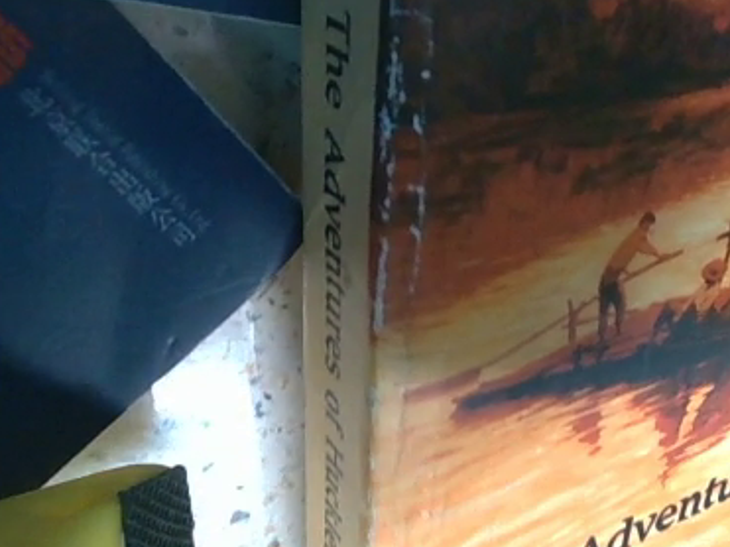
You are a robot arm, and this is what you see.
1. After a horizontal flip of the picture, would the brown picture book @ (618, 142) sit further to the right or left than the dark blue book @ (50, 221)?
left
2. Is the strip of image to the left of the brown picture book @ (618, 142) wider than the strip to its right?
yes
